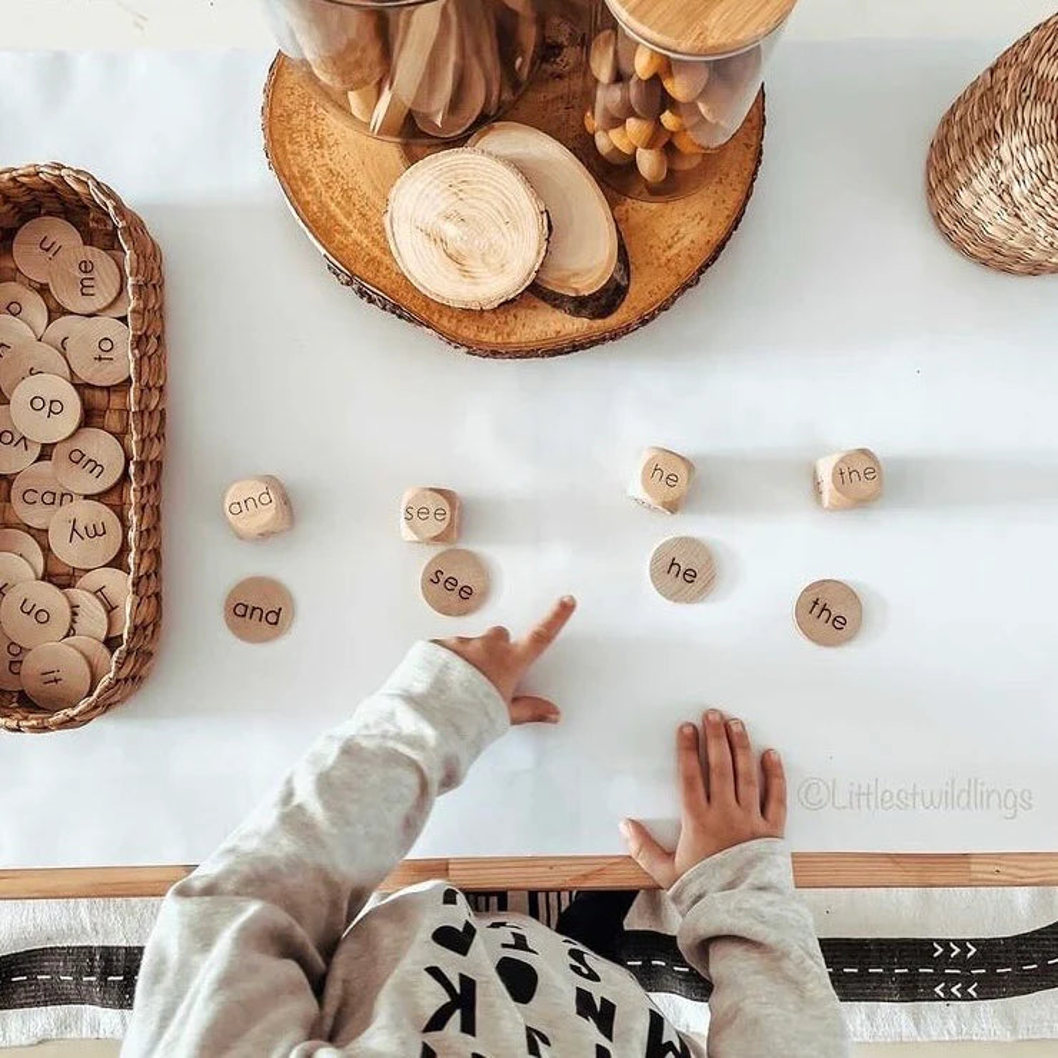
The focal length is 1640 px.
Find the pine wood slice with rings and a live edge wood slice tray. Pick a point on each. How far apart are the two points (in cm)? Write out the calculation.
Pine wood slice with rings: at (466, 229), depth ≈ 95.5 cm
Live edge wood slice tray: at (523, 325), depth ≈ 100.1 cm
Gap in the image plane ≈ 6.0 cm
Depth gap = 100.1 - 95.5 = 4.6 cm
Straight-line distance = √(gap in the image plane² + depth gap²) = √(6.0² + 4.6²) = 7.6 cm
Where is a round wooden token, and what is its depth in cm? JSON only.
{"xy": [85, 534], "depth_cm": 104.9}
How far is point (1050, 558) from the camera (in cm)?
106.2
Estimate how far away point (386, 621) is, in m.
1.062
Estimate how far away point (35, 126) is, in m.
1.093
